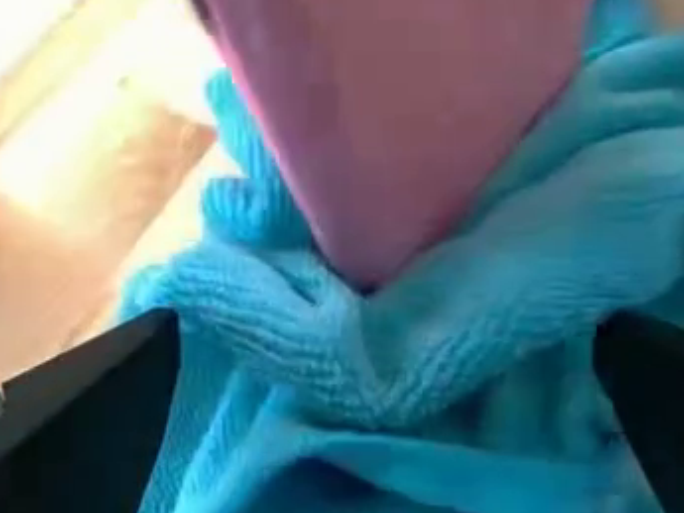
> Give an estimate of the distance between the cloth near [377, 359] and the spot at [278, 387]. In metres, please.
0.018 m
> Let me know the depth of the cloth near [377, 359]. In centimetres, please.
10.7 cm
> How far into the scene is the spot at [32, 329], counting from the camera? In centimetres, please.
16.9 cm
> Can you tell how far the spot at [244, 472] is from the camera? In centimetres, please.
11.3 cm
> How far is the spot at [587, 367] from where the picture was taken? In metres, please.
0.117 m
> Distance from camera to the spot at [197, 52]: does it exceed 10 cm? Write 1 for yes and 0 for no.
1
